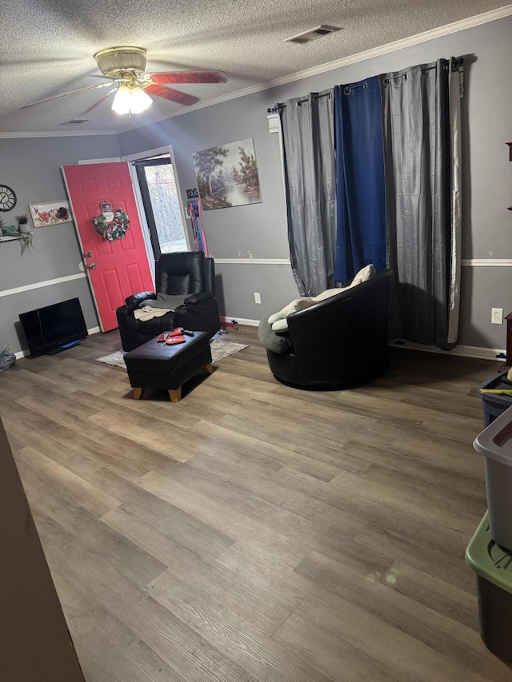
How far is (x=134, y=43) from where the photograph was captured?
2705 mm

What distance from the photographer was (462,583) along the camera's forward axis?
71.3 inches

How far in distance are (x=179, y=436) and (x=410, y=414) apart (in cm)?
154

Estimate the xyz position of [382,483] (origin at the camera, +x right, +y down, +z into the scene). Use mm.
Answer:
(656, 742, 2441)

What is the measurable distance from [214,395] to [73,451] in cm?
111

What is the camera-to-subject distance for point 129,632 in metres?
1.81

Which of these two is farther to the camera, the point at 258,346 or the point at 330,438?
the point at 258,346

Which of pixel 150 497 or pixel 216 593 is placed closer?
pixel 216 593

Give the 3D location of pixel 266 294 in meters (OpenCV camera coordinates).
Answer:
(0.12, -0.51, 5.11)

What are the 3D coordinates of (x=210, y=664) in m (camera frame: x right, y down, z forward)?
(-0.16, 1.13, 1.64)

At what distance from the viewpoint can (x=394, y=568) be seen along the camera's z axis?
6.31 feet

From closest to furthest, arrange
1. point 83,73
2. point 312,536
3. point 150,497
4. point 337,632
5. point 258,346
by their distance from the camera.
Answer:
point 337,632, point 312,536, point 150,497, point 83,73, point 258,346

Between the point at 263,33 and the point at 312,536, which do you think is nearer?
the point at 312,536

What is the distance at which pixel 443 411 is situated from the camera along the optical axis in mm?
3029

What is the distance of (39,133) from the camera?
526 cm

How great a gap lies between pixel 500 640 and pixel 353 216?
10.4 ft

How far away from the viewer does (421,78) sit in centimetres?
335

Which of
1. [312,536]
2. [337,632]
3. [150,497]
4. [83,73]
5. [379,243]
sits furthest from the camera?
[379,243]

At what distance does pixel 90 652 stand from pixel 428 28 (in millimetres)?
4023

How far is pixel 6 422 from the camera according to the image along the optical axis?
3.72 metres

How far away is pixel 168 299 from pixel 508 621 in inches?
166

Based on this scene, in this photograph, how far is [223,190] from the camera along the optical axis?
504cm

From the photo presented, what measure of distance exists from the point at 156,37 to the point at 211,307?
269 centimetres
